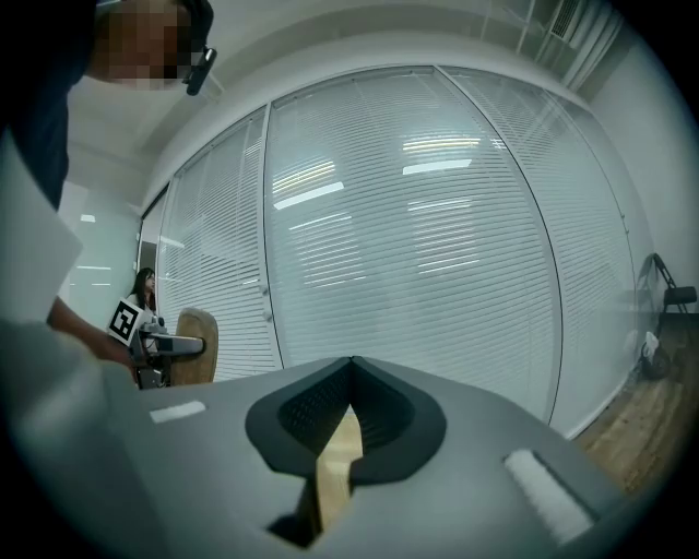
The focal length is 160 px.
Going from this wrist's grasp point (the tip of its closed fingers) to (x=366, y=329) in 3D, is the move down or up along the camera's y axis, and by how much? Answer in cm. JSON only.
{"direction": "down", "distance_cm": 11.0}

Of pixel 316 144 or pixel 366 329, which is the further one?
pixel 316 144

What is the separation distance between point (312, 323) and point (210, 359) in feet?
1.12

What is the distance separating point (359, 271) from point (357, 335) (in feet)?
0.67

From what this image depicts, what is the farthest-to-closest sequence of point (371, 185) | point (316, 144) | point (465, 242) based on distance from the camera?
point (316, 144) > point (371, 185) > point (465, 242)

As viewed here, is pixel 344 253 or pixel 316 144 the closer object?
pixel 344 253

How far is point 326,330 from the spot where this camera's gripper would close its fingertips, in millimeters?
438

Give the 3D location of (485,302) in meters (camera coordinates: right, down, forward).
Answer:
(0.415, 0.083, 0.428)

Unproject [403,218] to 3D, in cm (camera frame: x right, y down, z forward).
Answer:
(16.7, -18.6, 50.3)

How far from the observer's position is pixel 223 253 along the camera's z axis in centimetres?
65.2

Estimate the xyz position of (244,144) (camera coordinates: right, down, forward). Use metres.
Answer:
(-0.647, -0.793, 0.729)

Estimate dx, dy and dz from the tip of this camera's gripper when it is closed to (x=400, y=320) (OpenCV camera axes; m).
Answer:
(0.153, 0.080, 0.371)

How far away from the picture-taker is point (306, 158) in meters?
0.61

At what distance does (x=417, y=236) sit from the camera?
0.49 meters

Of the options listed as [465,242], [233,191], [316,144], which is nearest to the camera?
[465,242]

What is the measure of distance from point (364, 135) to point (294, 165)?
0.32m

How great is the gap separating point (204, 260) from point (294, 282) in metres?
0.58

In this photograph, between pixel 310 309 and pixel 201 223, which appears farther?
pixel 201 223

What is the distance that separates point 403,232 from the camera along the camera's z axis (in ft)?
1.64

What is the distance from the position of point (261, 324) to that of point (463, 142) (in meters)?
1.08

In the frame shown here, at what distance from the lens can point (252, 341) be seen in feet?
1.88

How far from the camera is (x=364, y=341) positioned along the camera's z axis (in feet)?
1.61

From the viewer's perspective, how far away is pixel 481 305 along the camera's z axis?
0.43 meters

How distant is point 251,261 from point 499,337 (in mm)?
937

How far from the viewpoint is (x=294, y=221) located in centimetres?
58.3

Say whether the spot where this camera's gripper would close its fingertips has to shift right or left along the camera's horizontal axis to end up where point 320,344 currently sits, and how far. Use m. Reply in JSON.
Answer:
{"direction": "left", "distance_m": 0.096}

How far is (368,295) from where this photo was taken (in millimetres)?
503
